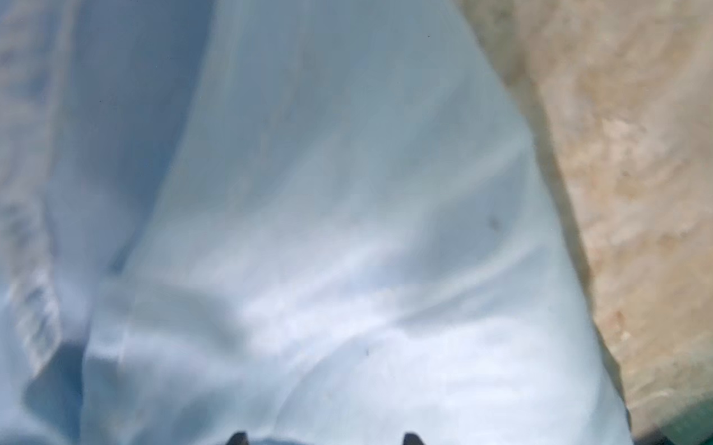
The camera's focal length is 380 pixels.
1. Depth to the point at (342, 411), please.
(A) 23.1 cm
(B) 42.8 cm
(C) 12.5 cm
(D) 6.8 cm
C
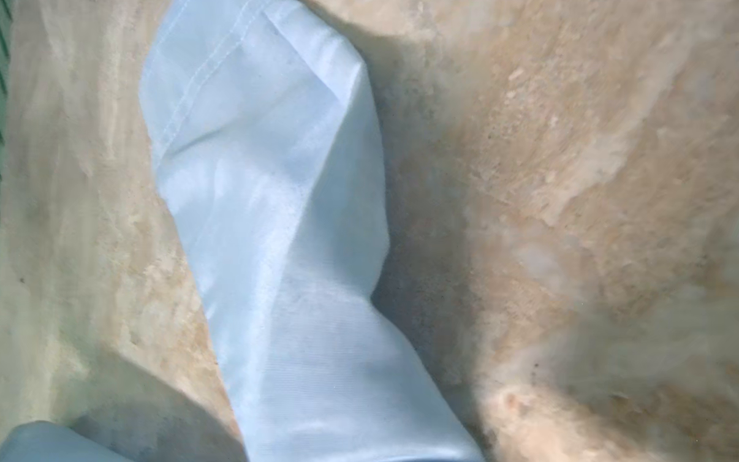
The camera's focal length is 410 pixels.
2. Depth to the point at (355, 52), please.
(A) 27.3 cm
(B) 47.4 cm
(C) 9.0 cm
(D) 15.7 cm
D
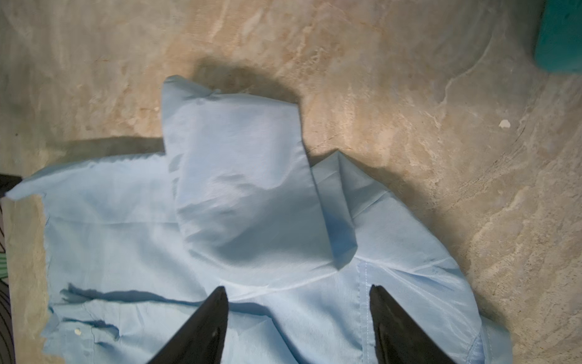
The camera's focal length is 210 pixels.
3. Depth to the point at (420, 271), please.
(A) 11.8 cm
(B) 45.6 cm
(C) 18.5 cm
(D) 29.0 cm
C
